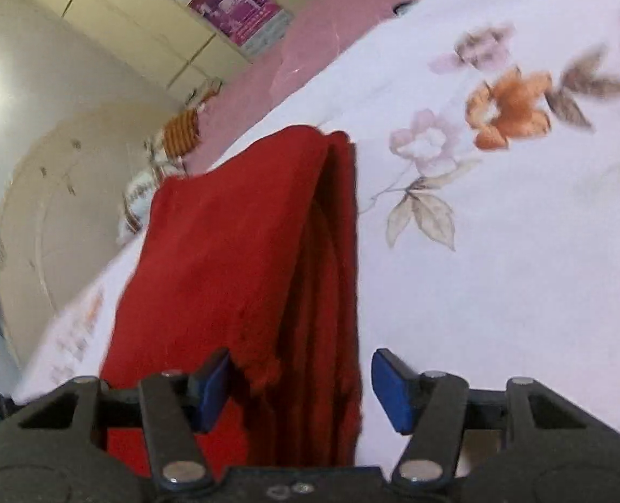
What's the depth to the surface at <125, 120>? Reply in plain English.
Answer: The depth of the surface at <125, 120> is 2.04m.
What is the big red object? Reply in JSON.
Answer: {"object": "folded cloth"}
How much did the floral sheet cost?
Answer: I can't tell the floral sheet's price from the photo.
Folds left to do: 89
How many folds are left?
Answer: There are 89 folds left to do.
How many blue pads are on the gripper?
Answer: Two blue pads
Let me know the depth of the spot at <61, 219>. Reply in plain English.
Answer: Along the camera's viewing axis, the spot at <61, 219> is 1.50m out.
